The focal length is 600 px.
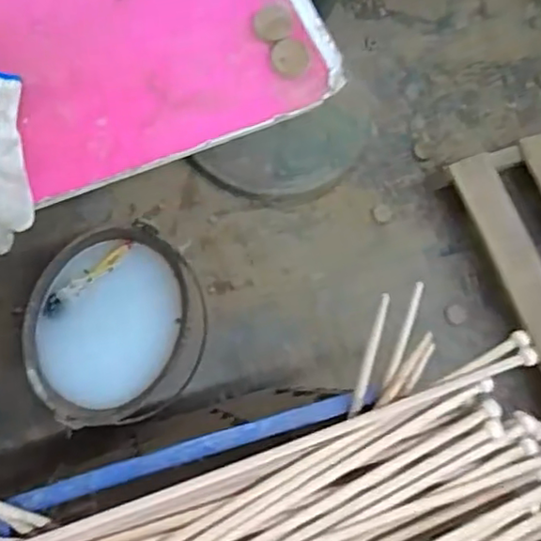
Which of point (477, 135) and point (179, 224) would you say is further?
point (477, 135)

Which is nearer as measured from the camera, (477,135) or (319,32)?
(319,32)

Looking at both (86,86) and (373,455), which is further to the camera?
(373,455)

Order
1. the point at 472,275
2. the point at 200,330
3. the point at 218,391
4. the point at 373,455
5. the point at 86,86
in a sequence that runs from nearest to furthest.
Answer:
the point at 86,86 → the point at 373,455 → the point at 200,330 → the point at 218,391 → the point at 472,275

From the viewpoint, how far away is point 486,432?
0.732 m

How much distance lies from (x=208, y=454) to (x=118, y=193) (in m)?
0.552

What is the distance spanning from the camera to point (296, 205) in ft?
3.825

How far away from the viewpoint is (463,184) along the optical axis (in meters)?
1.147

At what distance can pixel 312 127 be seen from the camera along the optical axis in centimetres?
114.4

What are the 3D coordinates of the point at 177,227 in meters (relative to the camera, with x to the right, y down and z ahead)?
(-0.174, -0.081, 1.110)

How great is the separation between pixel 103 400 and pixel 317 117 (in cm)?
63.1

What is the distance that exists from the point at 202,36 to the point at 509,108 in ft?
3.162

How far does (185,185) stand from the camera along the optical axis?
3.658ft

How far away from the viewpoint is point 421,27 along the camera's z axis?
1293mm

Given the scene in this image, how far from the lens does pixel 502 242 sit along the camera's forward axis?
111.2cm

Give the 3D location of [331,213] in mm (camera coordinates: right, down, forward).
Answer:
(109, -114, 1174)

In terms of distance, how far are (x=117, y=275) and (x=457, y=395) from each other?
19.60 inches

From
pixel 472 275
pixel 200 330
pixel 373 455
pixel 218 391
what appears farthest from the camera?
pixel 472 275

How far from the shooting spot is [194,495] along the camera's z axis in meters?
0.666

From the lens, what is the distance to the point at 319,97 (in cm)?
50.6

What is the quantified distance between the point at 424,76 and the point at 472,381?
0.763m

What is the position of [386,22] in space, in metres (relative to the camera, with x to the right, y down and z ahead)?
(0.249, -0.535, 1.277)

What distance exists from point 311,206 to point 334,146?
0.408ft
